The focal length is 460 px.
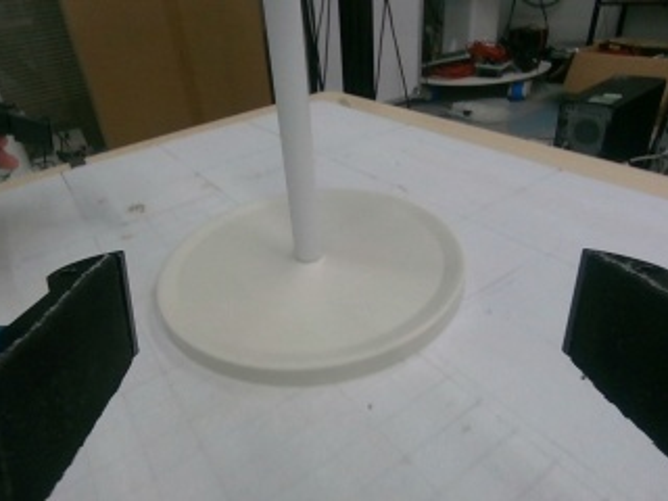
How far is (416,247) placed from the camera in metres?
0.313

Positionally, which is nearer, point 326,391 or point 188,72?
point 326,391

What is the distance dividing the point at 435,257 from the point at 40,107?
250.8 centimetres

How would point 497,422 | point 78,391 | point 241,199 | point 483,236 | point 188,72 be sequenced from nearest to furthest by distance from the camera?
point 78,391, point 497,422, point 483,236, point 241,199, point 188,72

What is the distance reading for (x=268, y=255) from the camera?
320mm

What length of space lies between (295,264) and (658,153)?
162.0cm

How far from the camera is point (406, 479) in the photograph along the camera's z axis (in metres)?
0.189

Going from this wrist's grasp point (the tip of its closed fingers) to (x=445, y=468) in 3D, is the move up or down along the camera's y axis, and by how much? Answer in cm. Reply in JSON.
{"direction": "down", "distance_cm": 8.5}

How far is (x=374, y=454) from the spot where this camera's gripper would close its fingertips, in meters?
0.120

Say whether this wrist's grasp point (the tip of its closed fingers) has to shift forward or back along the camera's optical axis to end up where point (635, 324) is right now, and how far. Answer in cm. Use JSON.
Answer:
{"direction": "back", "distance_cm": 3.6}

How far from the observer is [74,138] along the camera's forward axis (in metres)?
2.125

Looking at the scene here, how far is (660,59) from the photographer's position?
207.6 centimetres

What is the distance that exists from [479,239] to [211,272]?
0.632ft

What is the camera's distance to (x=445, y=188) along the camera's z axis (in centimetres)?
41.2

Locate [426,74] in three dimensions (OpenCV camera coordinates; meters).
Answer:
(0.567, -1.087, 2.836)

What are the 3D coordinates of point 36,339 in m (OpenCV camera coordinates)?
(-0.041, 0.012, 0.059)

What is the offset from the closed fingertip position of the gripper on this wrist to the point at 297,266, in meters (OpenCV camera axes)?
(-0.025, 0.004, 0.193)

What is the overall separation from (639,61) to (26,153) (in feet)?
9.095

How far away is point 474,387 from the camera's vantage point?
8.95 inches

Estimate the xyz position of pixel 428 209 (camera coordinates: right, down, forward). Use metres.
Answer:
(0.078, -0.034, 0.381)

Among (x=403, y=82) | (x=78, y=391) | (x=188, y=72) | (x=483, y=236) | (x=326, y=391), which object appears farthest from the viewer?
(x=403, y=82)

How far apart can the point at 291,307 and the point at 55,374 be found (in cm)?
20.7

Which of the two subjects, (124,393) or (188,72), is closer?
(124,393)

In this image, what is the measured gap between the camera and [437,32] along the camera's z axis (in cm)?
296.1

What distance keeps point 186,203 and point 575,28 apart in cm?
338.6

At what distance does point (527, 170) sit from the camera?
0.431 metres

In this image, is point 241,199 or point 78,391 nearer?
point 78,391
